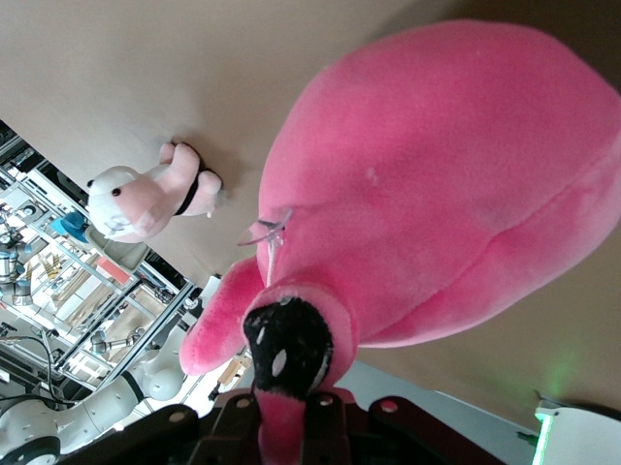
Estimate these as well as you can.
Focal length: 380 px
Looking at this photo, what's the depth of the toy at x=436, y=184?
15.4 centimetres

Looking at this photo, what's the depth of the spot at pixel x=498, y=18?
19.8 centimetres

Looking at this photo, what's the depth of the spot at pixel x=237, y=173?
54.4 centimetres

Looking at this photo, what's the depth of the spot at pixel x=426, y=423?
10.3 centimetres

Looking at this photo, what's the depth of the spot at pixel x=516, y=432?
71.4 centimetres

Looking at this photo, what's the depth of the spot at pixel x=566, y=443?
46.5 centimetres

